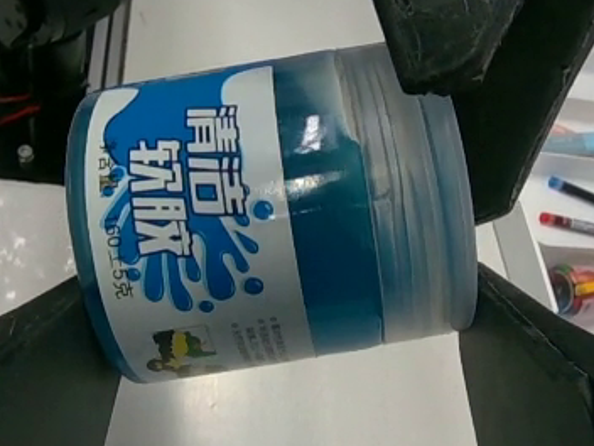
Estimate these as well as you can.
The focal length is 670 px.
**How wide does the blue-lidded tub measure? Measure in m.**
0.068 meters or so.

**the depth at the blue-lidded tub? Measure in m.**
Looks like 0.112 meters.

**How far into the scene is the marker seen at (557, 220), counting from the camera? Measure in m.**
The marker seen at (557, 220) sits about 0.609 meters away.

